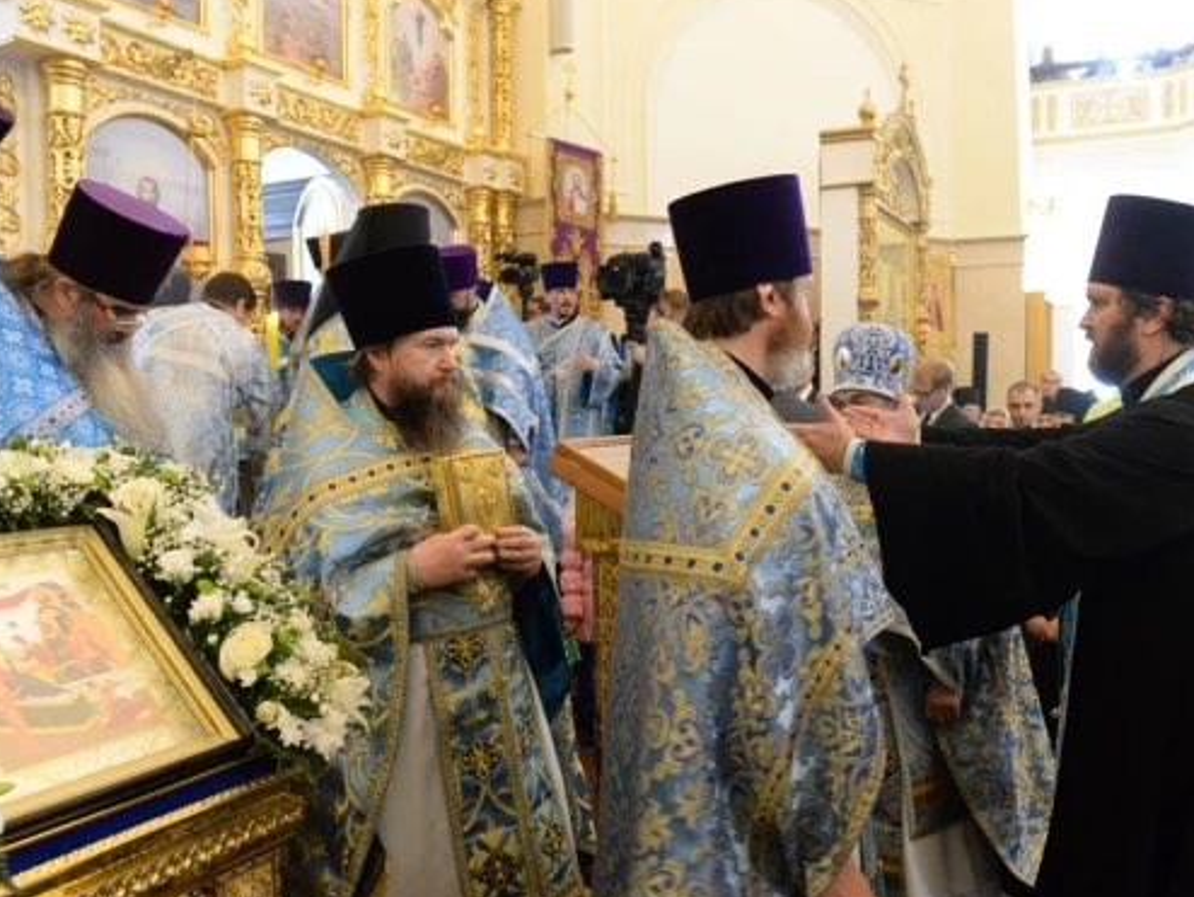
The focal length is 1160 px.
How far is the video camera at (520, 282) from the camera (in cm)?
711.3
